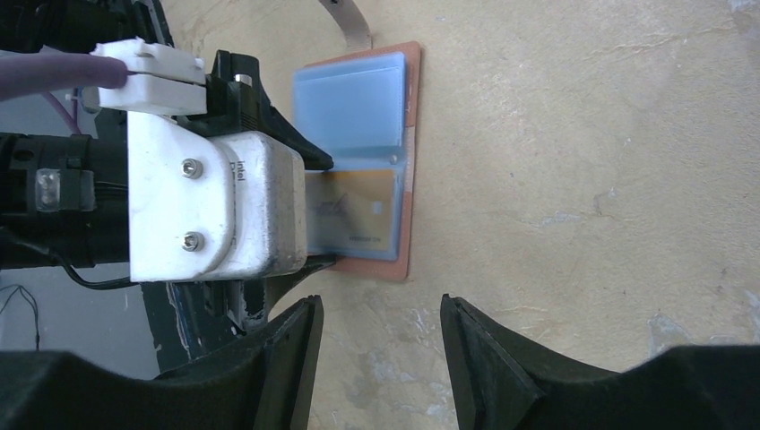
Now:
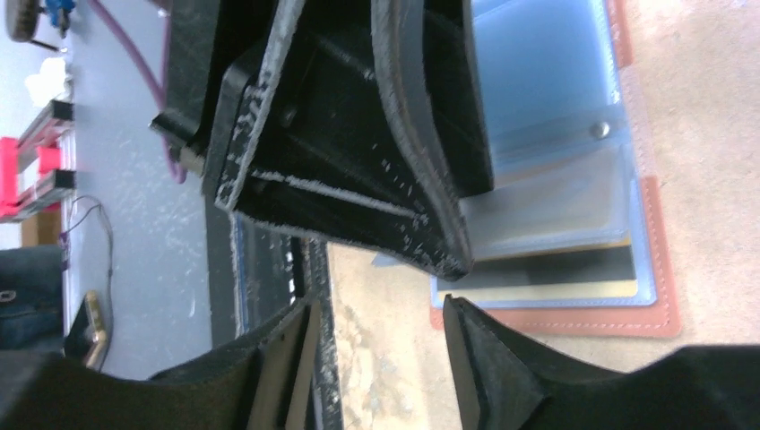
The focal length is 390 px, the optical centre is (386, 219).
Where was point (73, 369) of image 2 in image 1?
on the gripper
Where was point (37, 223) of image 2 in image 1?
out of view
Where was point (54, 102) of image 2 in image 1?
out of view
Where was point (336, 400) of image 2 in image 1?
hidden
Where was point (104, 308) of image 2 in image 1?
hidden
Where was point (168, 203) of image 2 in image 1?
hidden
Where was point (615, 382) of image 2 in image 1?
on the gripper
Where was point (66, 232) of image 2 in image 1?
out of view
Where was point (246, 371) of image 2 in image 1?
on the gripper
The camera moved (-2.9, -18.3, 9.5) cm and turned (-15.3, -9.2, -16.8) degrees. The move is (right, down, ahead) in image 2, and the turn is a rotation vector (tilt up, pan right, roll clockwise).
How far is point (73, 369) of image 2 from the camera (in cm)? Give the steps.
Match in image 1: it moves with the camera, so can't triangulate
Depth ~ 3.9 cm
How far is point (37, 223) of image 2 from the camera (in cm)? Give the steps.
Match in image 1: out of view, so can't triangulate
Depth ~ 109.2 cm
